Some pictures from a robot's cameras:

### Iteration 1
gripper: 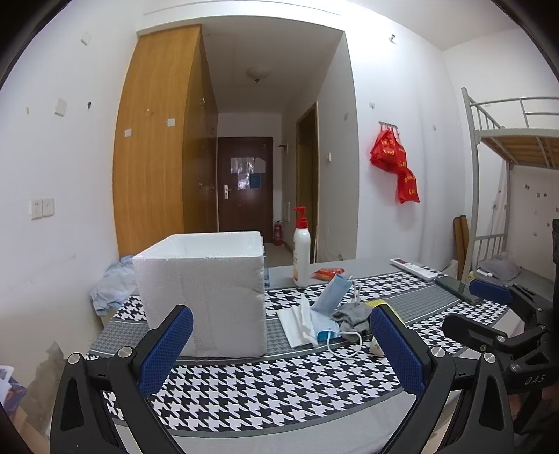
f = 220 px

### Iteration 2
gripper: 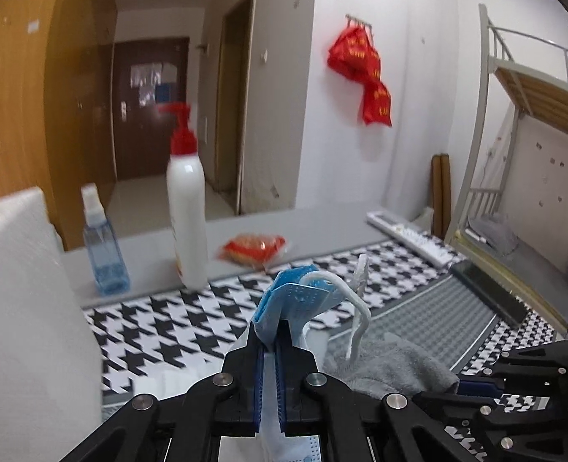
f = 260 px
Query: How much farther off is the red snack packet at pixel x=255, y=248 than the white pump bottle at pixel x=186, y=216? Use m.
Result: 0.094 metres
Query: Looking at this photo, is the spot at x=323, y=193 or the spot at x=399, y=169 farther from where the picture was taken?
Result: the spot at x=399, y=169
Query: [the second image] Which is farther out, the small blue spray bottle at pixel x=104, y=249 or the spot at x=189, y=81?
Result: the spot at x=189, y=81
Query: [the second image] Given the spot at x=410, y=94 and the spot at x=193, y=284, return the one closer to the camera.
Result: the spot at x=193, y=284
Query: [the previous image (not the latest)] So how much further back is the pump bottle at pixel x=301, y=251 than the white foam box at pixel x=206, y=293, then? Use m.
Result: 0.257 metres
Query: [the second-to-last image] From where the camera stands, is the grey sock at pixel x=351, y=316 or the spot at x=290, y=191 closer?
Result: the grey sock at pixel x=351, y=316
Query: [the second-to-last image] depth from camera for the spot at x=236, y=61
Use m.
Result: 1.771 metres
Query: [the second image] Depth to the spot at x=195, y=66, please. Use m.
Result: 2.911 metres
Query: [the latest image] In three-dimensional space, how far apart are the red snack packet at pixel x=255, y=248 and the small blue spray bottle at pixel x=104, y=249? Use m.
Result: 0.187 metres
